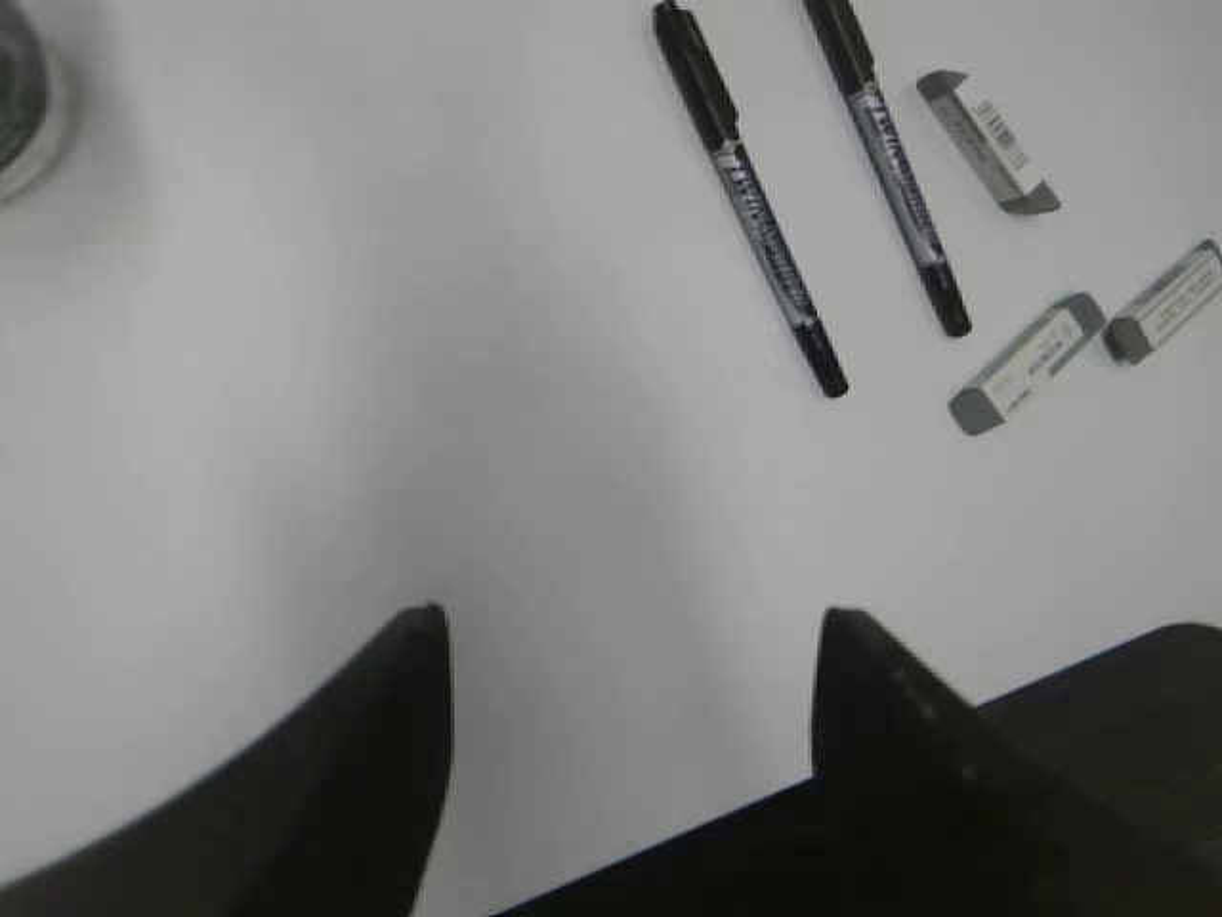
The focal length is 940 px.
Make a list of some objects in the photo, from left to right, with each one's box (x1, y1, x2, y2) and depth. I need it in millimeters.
black marker pen: [653, 0, 848, 397], 300 mm
black marker pen: [804, 0, 972, 338], 313 mm
small rectangular eraser: [918, 71, 1060, 214], 320 mm
small rectangular eraser: [949, 294, 1106, 436], 327 mm
small rectangular eraser: [1106, 241, 1222, 365], 348 mm

